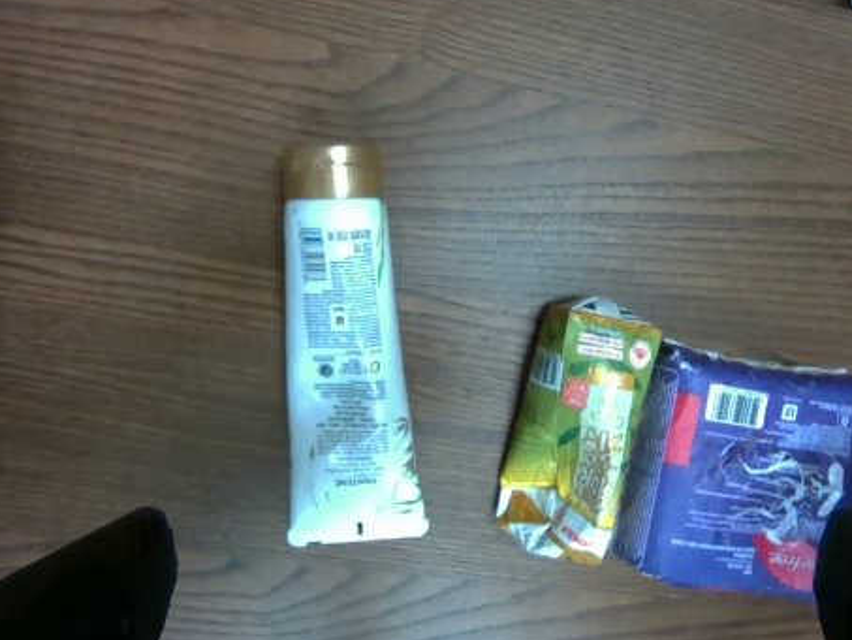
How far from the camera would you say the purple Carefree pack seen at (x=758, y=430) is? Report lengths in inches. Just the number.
12.5
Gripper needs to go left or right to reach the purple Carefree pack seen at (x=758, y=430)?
right
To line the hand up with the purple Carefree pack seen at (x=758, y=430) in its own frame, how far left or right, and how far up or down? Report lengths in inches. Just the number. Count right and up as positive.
(5.7, -4.5)
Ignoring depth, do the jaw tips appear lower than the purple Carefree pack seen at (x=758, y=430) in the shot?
yes
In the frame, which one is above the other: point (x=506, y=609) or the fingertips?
the fingertips
